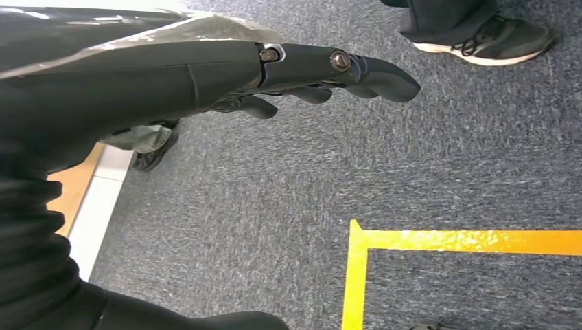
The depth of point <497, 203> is 642 millimeters.
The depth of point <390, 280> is 724 millimeters.
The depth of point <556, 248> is 563 millimeters.
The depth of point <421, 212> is 730 millimeters.
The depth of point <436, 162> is 745 millimeters.
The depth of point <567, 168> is 589 millimeters.
